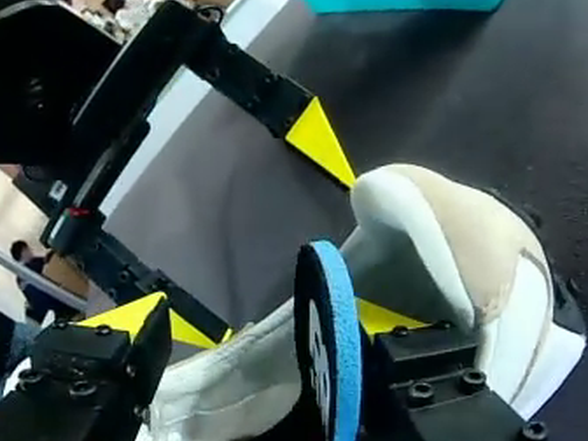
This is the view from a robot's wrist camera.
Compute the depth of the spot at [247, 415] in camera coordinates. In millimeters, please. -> 136 mm.
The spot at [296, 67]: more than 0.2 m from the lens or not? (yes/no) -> Yes.
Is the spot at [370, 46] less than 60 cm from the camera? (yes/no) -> Yes.
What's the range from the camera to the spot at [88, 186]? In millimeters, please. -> 151 mm.
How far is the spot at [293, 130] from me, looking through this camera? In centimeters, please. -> 13.7 cm.
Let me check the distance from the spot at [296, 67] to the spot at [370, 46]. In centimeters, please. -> 14.0 cm.
